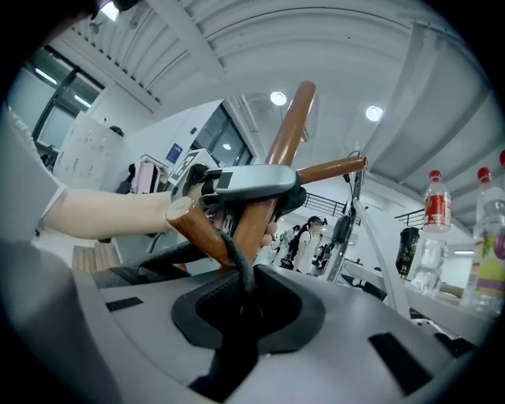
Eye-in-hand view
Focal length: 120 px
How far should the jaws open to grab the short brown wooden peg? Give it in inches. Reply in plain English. Something like 0.7 inches.
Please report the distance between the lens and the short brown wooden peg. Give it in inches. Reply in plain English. Around 2.6 inches.
